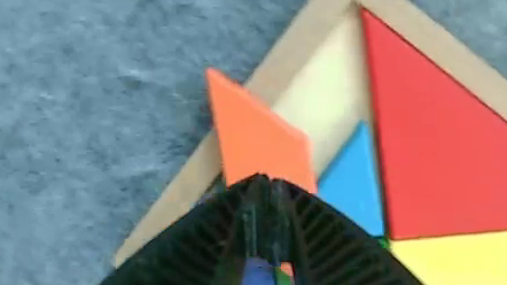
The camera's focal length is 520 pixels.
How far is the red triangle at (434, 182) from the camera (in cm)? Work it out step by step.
True size: about 4.8 cm
Opposite edges: (391, 237), (492, 111)
Apparent size = sqrt((492 - 391)^2 + (237 - 111)^2) = 161 px
Distance = focal length * true size / apparent size = 520 * 4.8 / 161 = 15.5 cm
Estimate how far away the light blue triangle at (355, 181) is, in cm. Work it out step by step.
True size: about 1.8 cm
Opposite edges: (319, 188), (378, 178)
Apparent size = sqrt((378 - 319)^2 + (188 - 178)^2) = 60 px
Distance = focal length * true size / apparent size = 520 * 1.8 / 60 = 15.6 cm
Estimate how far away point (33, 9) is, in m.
0.163
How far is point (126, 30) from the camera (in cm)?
16.3
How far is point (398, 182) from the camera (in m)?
0.154
